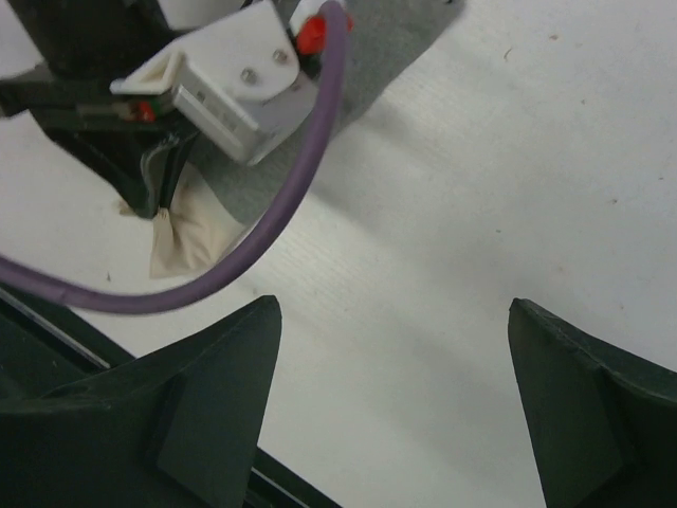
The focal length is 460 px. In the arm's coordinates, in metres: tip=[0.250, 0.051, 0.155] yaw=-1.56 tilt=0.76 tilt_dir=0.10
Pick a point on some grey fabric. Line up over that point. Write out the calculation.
Grey fabric: at (400, 25)
Where the gripper would land: (415, 254)
Error right in the picture: about -0.010 m
Error up in the picture: about 0.141 m
Picture right, in the arm's axes = (cos(yaw), sin(yaw)) = (cos(-1.56), sin(-1.56)) = (0.011, -1.000)
Picture up, in the arm's axes = (-sin(yaw), cos(yaw)) = (1.000, 0.011)
Move = error right * picture right + error up * picture up = -0.010 * (0.011, -1.000) + 0.141 * (1.000, 0.011) = (0.141, 0.012) m
New position = tip + move = (0.250, 0.051) + (0.141, 0.012) = (0.391, 0.063) m
Length of the move = sqrt(0.141^2 + 0.012^2) = 0.142 m
Lined up before moving (within 0.02 m)? 0.142 >= 0.02, so no
